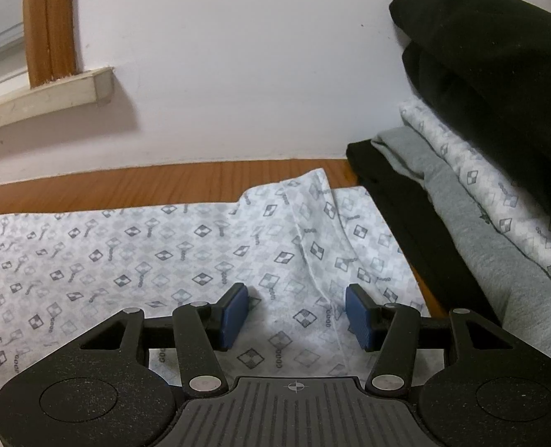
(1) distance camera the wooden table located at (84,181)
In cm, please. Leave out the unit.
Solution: 28.8
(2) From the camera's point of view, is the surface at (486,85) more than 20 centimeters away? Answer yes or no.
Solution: No.
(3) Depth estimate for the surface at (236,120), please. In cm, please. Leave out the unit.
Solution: 28.9
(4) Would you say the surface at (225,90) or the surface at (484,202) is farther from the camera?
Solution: surface at (225,90)
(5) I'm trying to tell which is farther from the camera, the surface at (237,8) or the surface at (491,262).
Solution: surface at (237,8)
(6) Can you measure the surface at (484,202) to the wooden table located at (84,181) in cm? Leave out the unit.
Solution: 36.1
